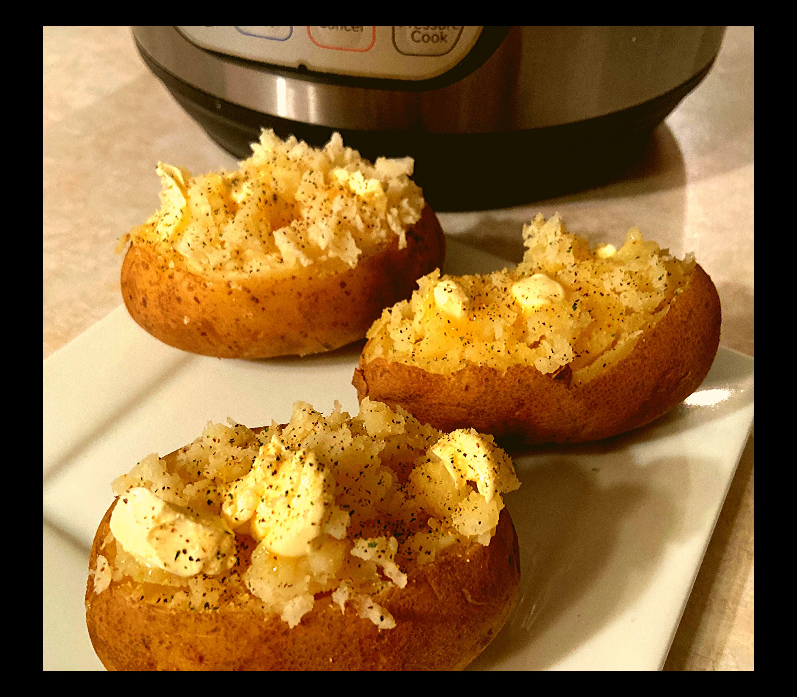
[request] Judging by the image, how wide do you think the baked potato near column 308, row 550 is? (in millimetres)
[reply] 69 mm.
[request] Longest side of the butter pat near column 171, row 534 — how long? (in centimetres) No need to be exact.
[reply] 3 cm.
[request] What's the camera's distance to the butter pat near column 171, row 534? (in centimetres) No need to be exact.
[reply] 29 cm.
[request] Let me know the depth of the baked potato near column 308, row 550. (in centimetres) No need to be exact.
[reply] 29 cm.
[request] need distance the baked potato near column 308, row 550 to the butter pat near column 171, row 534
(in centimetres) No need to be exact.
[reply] 3 cm.
